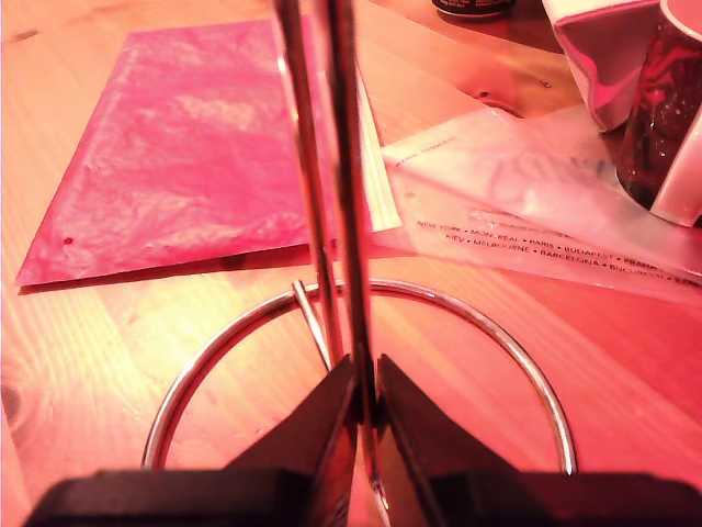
> From where this photo was taken, how far away is the point at (683, 436)?
15.8 centimetres
> Calculate the distance from the point at (582, 397) to the point at (683, 436).
3.1 centimetres
> Is the point at (582, 397) nearer the camera than the point at (585, 31), or is it the reverse?
the point at (582, 397)
> Tell me how far into the scene the point at (233, 247) sits, measured from the camera.
21.8 centimetres
> How far does the camera sit from the point at (650, 349)?
17.9 centimetres
> Depth order question: does the point at (170, 221) come after the point at (494, 376) going away from the camera?
yes
